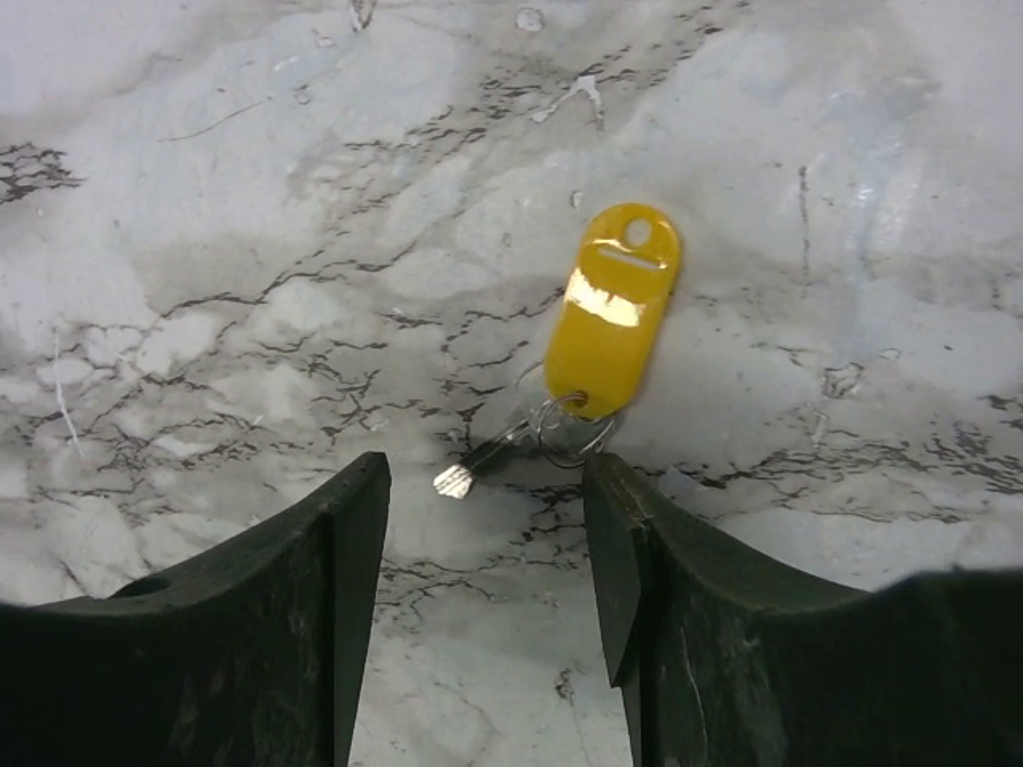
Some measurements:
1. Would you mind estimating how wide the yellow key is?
About 2.2 cm, judging by the image.
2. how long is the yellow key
Around 5.0 cm long.
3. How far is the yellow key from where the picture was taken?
Roughly 13.9 cm.
